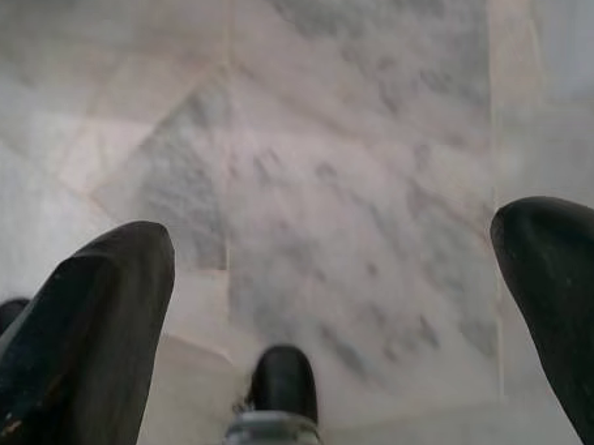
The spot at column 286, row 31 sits 0.653 m from the camera.
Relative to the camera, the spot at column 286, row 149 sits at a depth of 0.646 m.
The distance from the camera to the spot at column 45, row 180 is 0.635 m.
